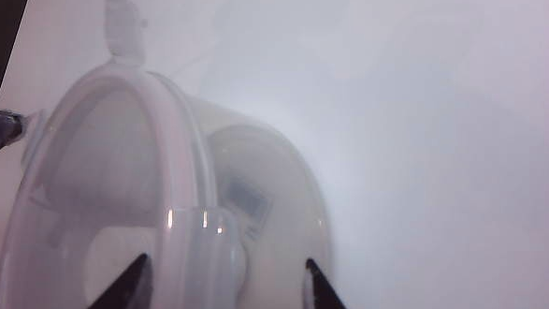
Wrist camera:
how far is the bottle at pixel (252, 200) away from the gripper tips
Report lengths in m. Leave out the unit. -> 0.114
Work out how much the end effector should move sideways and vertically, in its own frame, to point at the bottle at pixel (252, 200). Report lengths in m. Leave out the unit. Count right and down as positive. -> [0.001, 0.073]
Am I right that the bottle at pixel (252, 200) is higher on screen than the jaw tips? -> yes
